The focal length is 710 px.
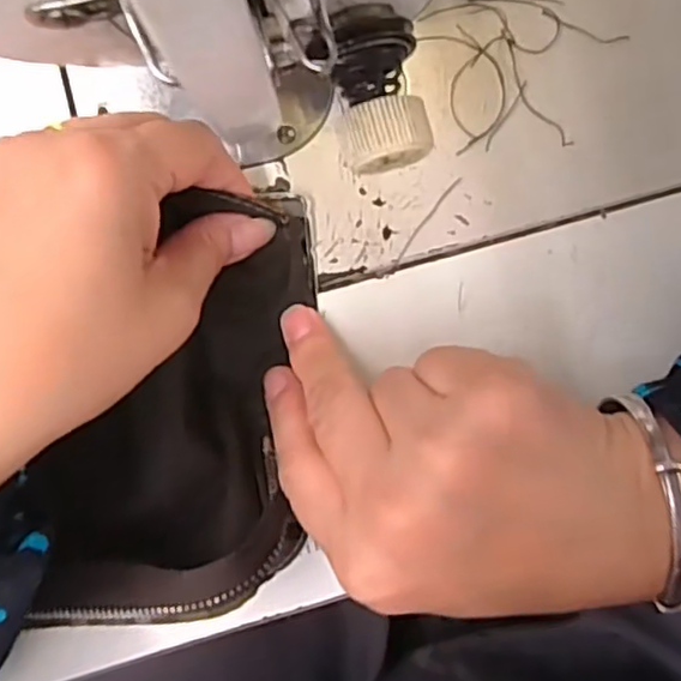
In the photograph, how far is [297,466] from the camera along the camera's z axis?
9.21 inches

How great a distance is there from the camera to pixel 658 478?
8.06 inches

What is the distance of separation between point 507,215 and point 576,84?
0.061 meters

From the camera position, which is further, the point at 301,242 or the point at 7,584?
the point at 301,242

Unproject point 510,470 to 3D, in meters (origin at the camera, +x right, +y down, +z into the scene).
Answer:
(0.045, 0.033, 0.190)

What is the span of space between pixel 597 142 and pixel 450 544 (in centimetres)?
17.0

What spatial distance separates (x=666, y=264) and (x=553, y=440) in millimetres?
120

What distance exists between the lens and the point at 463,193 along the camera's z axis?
27.1cm

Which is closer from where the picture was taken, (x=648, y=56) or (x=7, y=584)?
(x=7, y=584)

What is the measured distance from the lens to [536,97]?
26.8 cm

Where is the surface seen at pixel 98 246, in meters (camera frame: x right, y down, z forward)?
(-0.067, -0.027, 0.199)

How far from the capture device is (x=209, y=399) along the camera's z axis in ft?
0.869

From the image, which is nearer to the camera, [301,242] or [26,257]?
[26,257]

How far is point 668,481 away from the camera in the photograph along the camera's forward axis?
0.667 ft

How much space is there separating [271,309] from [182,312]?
2.09 inches

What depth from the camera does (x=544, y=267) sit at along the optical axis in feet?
0.893

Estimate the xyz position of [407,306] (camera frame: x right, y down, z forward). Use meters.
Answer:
(0.026, -0.015, 0.273)

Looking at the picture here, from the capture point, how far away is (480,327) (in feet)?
0.896

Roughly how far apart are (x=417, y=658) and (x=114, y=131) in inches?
13.50

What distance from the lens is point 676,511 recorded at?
201 millimetres
